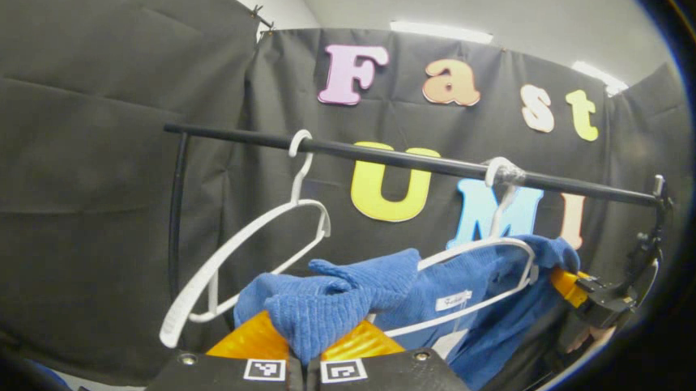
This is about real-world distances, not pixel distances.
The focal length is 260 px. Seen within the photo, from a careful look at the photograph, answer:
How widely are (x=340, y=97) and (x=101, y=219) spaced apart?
1.041 m

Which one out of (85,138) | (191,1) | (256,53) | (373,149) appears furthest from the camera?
(256,53)

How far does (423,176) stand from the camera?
95.9 centimetres

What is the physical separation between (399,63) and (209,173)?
3.169 ft

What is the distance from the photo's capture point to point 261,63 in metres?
1.007

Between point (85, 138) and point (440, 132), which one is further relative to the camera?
point (440, 132)

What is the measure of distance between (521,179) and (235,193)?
0.953 m

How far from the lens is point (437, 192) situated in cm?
94.8

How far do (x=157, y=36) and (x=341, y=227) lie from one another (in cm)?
108.5

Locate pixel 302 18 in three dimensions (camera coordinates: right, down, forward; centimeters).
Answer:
(-37.1, -196.3, 194.5)

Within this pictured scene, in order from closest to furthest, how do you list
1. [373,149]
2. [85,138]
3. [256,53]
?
[373,149], [85,138], [256,53]

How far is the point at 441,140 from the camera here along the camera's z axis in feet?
3.166

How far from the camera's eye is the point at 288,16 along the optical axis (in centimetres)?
169.1

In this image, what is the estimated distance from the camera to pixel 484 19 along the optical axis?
71.80 inches

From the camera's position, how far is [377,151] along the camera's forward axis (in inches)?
10.85

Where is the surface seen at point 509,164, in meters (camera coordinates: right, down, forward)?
(0.179, -0.030, 0.243)

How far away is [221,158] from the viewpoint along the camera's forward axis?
921mm

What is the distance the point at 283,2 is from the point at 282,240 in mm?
2180

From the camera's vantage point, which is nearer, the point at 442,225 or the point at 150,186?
the point at 150,186

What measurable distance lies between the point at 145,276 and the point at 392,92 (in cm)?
124.5

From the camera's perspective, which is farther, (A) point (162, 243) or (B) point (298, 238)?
(B) point (298, 238)

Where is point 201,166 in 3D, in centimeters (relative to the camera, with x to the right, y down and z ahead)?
(-53.9, -11.1, 83.9)

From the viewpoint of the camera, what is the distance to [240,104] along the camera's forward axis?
3.233 ft
